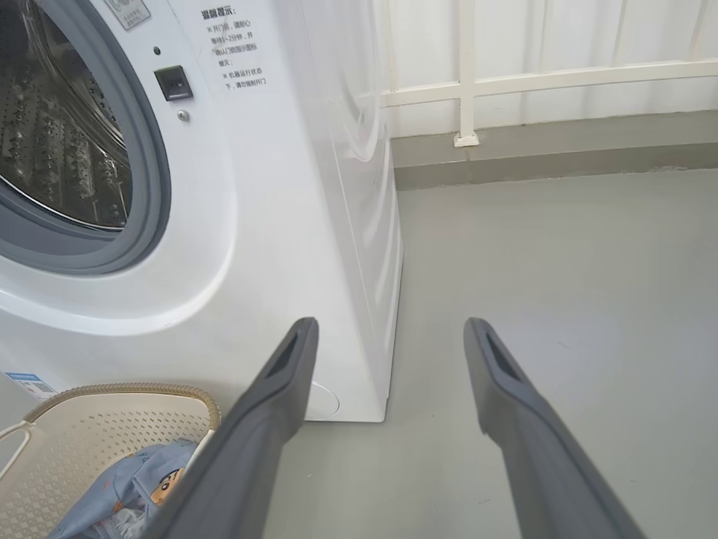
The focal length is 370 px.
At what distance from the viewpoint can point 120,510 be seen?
417mm

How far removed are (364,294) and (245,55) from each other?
25.2cm

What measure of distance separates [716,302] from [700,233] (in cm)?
20.4

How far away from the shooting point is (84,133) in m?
0.667

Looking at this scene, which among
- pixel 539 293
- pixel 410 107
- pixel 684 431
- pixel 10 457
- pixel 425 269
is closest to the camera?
pixel 684 431

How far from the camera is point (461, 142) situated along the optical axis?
102.5 cm

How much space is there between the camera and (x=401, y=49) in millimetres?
933

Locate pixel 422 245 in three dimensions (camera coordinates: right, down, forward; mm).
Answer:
(145, -53, 831)

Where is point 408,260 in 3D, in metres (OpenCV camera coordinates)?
(0.110, -0.018, 0.800)

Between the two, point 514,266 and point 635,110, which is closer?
point 514,266

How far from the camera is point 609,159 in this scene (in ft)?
2.923

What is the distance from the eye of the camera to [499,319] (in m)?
0.614

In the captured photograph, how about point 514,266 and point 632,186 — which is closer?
point 514,266

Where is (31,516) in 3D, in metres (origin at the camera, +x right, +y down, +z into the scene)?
(-0.409, 0.308, 0.453)

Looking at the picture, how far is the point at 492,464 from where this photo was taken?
43.7 cm

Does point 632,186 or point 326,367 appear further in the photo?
point 632,186

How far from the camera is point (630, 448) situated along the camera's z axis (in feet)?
1.351

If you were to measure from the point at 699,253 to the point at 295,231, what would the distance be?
750 mm

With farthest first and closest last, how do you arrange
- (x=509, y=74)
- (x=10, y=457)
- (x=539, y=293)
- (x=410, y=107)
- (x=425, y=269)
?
(x=410, y=107) → (x=509, y=74) → (x=425, y=269) → (x=539, y=293) → (x=10, y=457)

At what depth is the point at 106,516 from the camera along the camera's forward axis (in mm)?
409

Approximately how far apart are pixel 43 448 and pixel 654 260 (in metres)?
1.005

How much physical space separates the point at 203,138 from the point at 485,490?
467 mm

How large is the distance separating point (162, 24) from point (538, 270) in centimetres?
67.2
